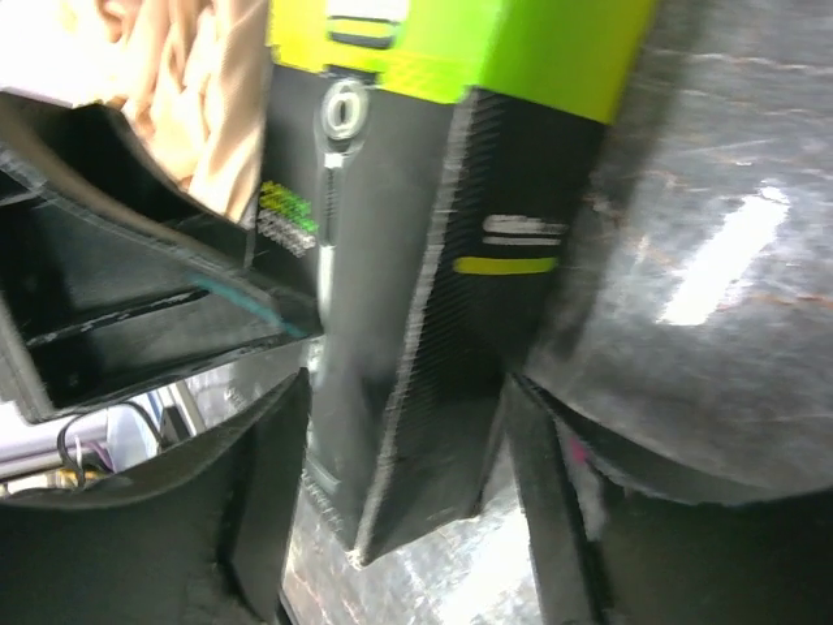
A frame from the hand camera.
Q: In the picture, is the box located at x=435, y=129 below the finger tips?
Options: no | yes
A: no
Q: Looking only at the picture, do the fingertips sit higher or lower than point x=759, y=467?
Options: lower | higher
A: higher
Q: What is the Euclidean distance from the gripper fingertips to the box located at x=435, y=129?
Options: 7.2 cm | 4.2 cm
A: 7.2 cm
